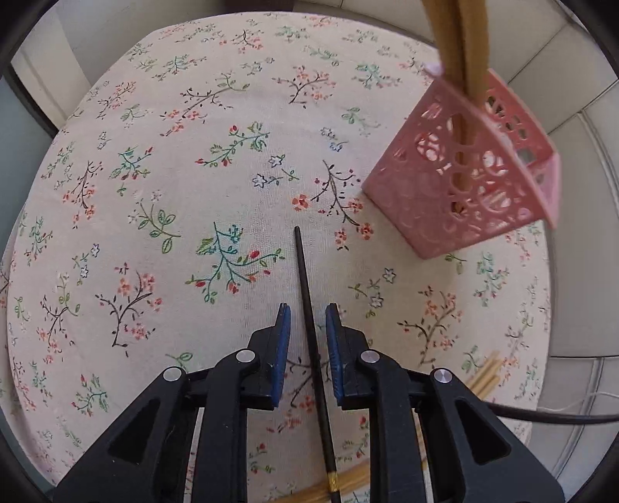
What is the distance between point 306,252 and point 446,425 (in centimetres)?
11.5

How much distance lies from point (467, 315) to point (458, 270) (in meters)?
0.04

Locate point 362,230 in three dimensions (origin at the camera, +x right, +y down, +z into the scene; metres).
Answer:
(0.034, -0.014, 0.150)

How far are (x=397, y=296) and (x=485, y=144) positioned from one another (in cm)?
10.6

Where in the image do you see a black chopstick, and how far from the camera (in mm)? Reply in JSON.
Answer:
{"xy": [309, 309], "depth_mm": 134}

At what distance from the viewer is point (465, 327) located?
0.15 meters

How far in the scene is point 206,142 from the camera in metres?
0.15

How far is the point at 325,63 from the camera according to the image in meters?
0.18

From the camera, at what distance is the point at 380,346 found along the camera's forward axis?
13.6 cm

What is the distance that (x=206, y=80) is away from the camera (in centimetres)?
15.8

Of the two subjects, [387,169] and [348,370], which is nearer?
[348,370]

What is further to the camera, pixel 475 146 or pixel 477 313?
pixel 477 313

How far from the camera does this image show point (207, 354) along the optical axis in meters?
0.12

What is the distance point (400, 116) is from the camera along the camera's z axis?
179 millimetres

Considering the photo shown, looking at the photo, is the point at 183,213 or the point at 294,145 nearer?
the point at 183,213

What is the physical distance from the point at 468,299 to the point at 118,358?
9.95 inches

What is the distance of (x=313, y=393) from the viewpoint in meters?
0.12

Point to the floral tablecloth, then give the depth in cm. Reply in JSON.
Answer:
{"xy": [154, 193], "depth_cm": 13.3}

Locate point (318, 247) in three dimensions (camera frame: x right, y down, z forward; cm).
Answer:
(0.6, -0.3, 14.3)
